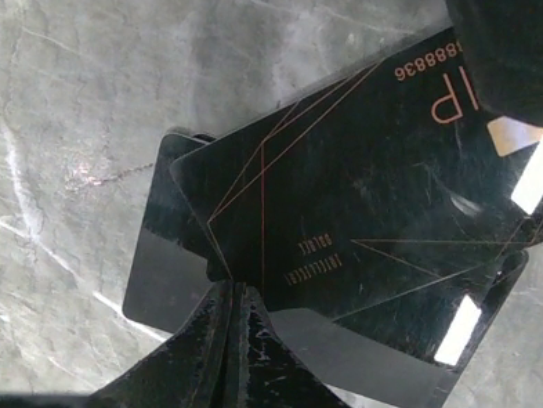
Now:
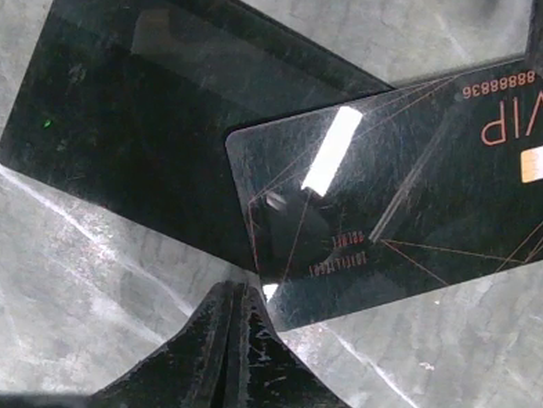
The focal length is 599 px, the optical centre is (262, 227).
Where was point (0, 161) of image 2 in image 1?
[126, 313]
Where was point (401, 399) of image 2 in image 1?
out of view
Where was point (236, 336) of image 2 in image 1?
on the gripper
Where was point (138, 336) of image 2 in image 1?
out of view
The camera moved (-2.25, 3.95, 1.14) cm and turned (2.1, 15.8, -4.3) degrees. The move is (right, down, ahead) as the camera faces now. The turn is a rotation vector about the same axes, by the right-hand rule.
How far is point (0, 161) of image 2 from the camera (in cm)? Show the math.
Same point in image 1: (126, 313)
Lens distortion: small
Corrected for the turn = (126, 313) rotated by (-2.1, -15.8, 4.3) degrees = (-74, 328)
Shift in y = 328 - 161 = 167 px
Pixels from centre = 328 - 227 = 101 px
Depth = (focal length · move down - pixels from centre · move ahead) / shift = (599 · 3.95 - 101 · 1.14) / 167 = (2366.05 - 115.14) / 167 = 2250.91 / 167 = 13.5 cm
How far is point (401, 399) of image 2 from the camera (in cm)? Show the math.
Same point in image 1: out of view, so can't triangulate
Depth by eye ≈ 17.1 cm
